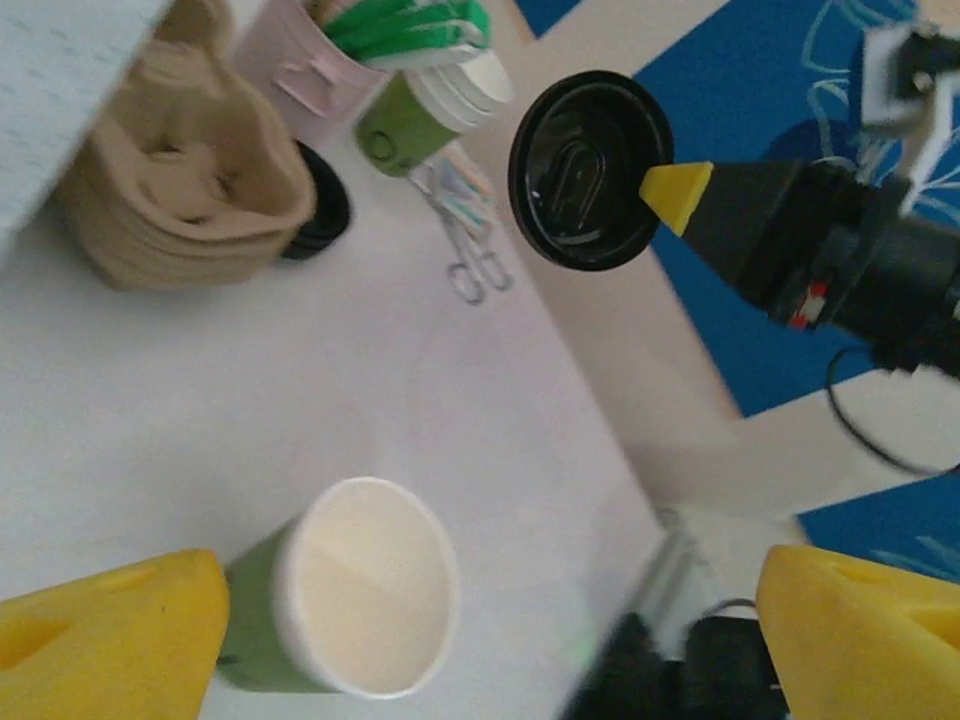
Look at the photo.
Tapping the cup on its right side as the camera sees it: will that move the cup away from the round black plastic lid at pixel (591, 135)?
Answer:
yes
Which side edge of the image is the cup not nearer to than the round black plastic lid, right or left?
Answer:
right
